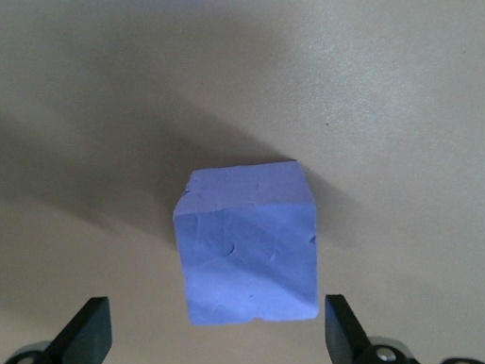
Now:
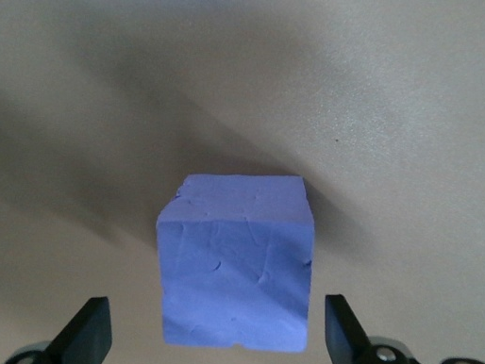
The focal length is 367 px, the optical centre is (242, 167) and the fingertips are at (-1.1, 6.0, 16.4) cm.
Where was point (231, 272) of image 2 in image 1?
[245, 253]
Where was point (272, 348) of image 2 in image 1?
[288, 318]
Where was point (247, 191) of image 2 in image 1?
[250, 180]
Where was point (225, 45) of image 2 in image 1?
[215, 46]
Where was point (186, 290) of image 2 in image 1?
[206, 274]
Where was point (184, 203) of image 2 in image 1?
[195, 196]
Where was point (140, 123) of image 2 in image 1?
[141, 125]
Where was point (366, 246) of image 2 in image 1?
[363, 218]
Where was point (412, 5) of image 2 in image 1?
out of view
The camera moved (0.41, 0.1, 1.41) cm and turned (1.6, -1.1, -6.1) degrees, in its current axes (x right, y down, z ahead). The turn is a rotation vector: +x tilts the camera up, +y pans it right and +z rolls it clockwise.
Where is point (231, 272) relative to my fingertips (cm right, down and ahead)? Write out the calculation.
In image 1: (245, 253)
Lens distortion: small
Corrected for the turn = (245, 253) rotated by (-1.6, 1.1, 6.1) degrees = (242, 264)
Shift in x = 242 - 231 = 11 px
Pixels from centre = 242 - 242 = 0 px
Depth = (focal length * move right - pixels from centre * move ahead) / shift = (367 * 0.41 - 0 * 1.41) / 11 = (150.47 - 0) / 11 = 150.47 / 11 = 13.7 cm
Right of the camera = (x - centre x) * depth / focal length = (231 - 242) * 13.7 / 367 = -0.4 cm
Down from the camera = (y - centre y) * depth / focal length = (272 - 167) * 13.7 / 367 = 3.9 cm
Offset = (right, down, depth) - fingertips = (-0.4, 3.9, 13.7) - (-1.1, 6.0, 16.4) = (0.7, -2.1, -2.7) cm
Would the fingertips close on that exact spot? no
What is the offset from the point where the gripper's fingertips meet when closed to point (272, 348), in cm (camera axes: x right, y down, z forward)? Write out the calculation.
In image 1: (288, 318)
Lens distortion: small
Corrected for the turn = (288, 318) rotated by (-1.6, 1.1, 6.1) degrees = (279, 335)
Shift in y = 335 - 348 = -13 px
Pixels from centre = 335 - 167 = 168 px
Depth = (focal length * move down - pixels from centre * move ahead) / shift = (367 * 0.1 - 168 * 1.41) / (-13) = (36.7 - 236.88) / (-13) = -200.18 / (-13) = 15.4 cm
Right of the camera = (x - centre x) * depth / focal length = (272 - 242) * 15.4 / 367 = 1.3 cm
Down from the camera = (y - centre y) * depth / focal length = (348 - 167) * 15.4 / 367 = 7.6 cm
Offset = (right, down, depth) - fingertips = (1.3, 7.6, 15.4) - (-1.1, 6.0, 16.4) = (2.4, 1.6, -1.0) cm
Would the fingertips close on that exact spot? maybe
